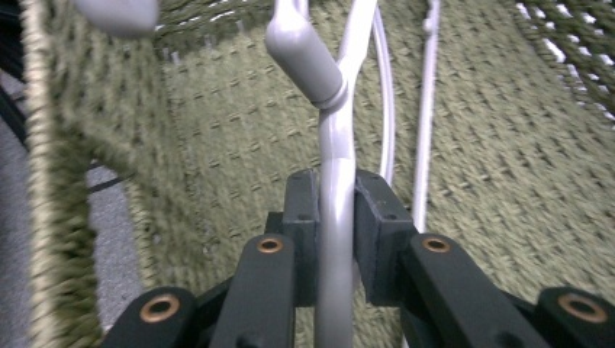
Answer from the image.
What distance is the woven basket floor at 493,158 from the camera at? 18.4 cm
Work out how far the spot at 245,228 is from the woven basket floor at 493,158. 15.2 cm
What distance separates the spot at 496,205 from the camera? 17.5 cm
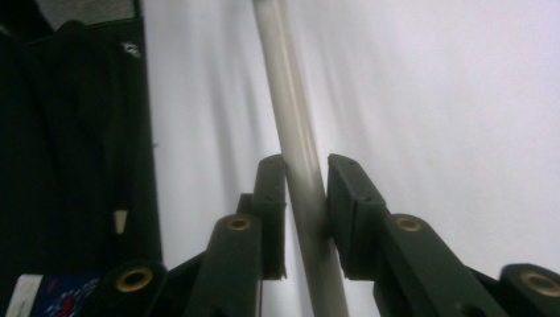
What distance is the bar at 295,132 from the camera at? 9.7 cm
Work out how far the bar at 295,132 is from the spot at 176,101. 15.5 cm
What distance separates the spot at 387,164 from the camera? 20.6 cm
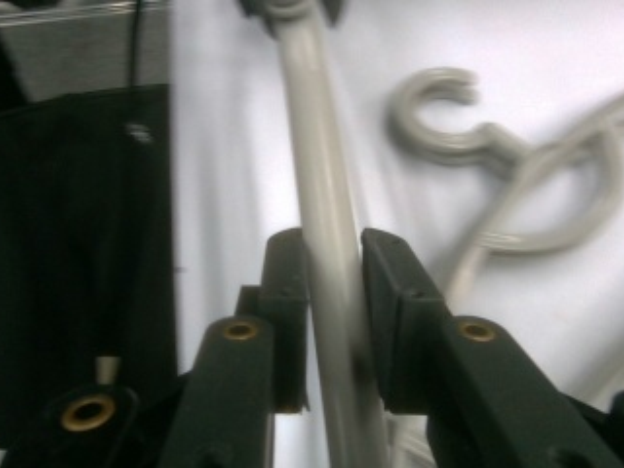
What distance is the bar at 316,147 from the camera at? 11.5 cm
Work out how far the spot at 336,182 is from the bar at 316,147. 1.3 cm
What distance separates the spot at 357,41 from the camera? 29.8 cm
